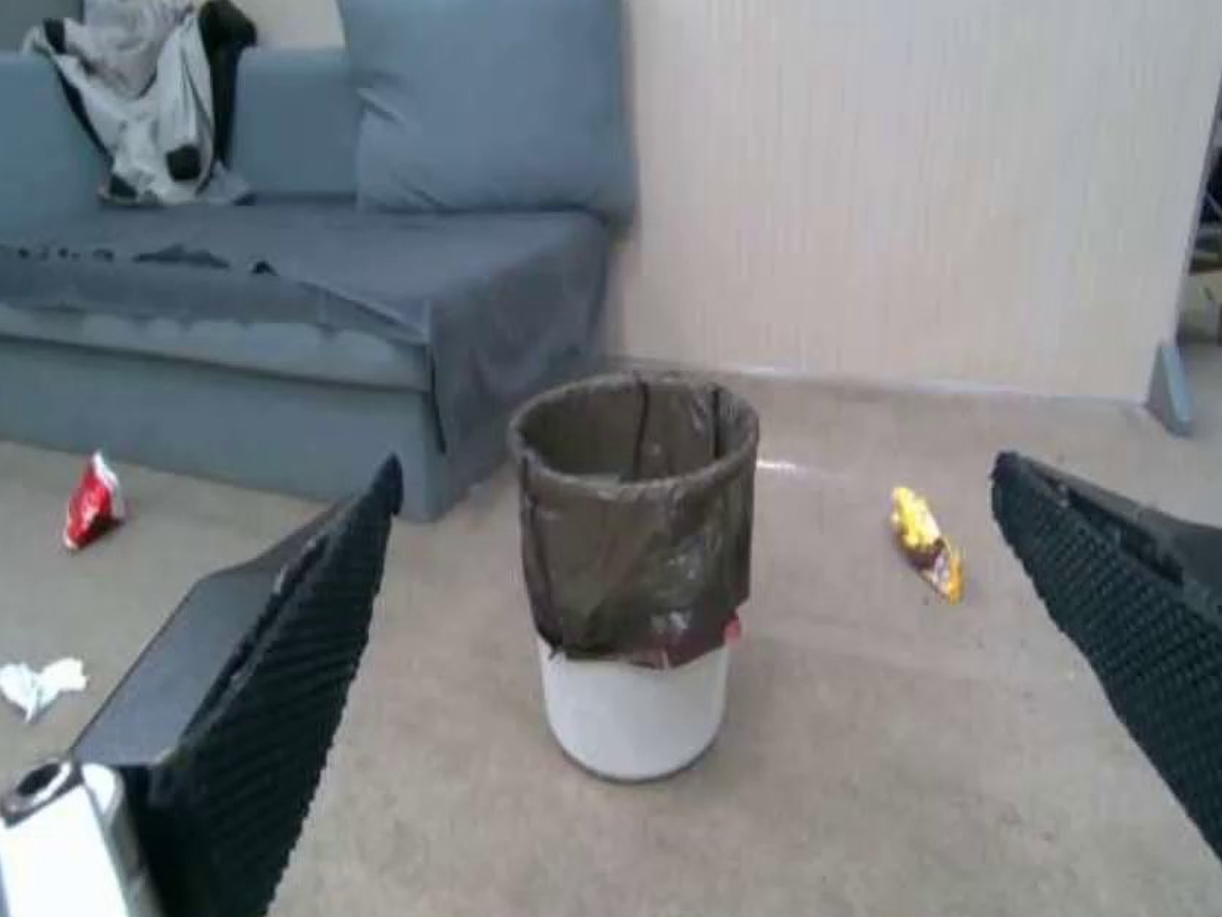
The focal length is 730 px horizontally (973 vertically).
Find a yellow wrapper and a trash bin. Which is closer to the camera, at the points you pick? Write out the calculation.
Yellow wrapper: pixel (924, 542), depth ≈ 105.3 cm
Trash bin: pixel (645, 641), depth ≈ 65.9 cm
Compare the depths: 65.9 < 105.3
Closer: trash bin
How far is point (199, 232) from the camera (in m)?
1.477
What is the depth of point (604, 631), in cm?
66.6
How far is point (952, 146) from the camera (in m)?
1.508
